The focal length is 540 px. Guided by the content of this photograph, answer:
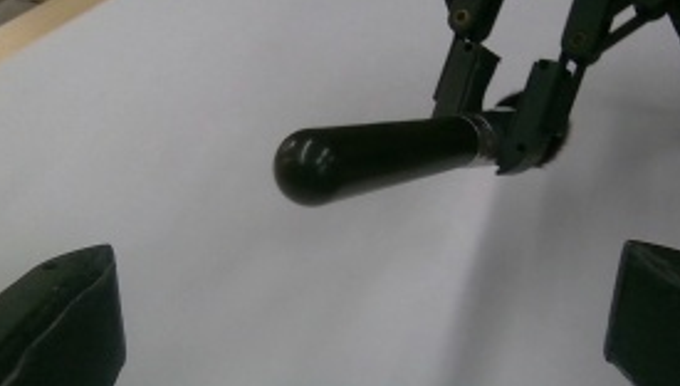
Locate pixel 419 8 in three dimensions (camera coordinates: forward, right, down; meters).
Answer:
(0.474, 0.067, -0.157)

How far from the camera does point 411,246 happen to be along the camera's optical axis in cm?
27.7

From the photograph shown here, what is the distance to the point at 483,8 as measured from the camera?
0.198 m

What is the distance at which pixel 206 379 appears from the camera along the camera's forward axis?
221 millimetres

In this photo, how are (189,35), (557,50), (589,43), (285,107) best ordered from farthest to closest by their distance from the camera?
(189,35), (557,50), (285,107), (589,43)

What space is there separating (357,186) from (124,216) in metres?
0.214

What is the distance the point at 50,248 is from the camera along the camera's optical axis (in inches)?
10.91

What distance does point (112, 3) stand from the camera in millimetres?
498

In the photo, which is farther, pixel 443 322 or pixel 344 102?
pixel 344 102

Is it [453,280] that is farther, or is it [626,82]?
[626,82]

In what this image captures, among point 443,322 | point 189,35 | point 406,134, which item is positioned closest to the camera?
point 406,134

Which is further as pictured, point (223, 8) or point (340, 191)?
point (223, 8)

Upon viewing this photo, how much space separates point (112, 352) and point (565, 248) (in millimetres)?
243

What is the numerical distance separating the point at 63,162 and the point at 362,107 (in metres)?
0.196

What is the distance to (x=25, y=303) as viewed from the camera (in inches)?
2.71

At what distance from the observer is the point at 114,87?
1.283 feet

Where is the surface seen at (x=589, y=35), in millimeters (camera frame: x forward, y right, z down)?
(170, 76, -47)

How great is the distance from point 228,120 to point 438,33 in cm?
18.9

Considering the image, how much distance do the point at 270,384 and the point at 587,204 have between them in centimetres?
19.5

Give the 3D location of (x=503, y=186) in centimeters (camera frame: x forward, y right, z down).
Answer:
(30.9, 9.2, -0.3)

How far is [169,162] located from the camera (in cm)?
32.9

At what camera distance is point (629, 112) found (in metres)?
0.359

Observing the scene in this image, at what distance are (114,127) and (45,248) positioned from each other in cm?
10.8
